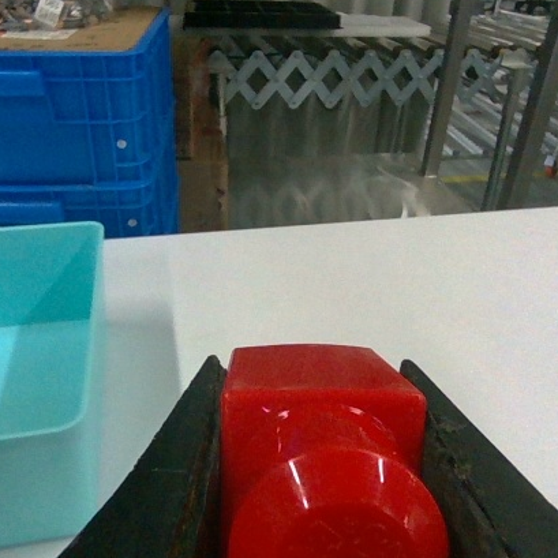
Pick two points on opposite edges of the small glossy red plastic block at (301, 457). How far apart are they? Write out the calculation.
True size ≈ 3.0 cm
Opposite edges: (221, 457), (420, 457)
Size in pixels = 420 − 221 = 199 px
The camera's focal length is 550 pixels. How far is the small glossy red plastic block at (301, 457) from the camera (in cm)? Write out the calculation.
Depth = focal length × true size ÷ size in pixels = 550 × 3.0 ÷ 199 = 8.3 cm
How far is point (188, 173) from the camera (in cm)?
112.2
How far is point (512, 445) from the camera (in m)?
0.417
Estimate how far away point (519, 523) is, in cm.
6.3
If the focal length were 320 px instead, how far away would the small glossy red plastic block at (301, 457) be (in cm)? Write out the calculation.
Depth = focal length × true size ÷ size in pixels = 320 × 3.0 ÷ 199 = 4.8 cm
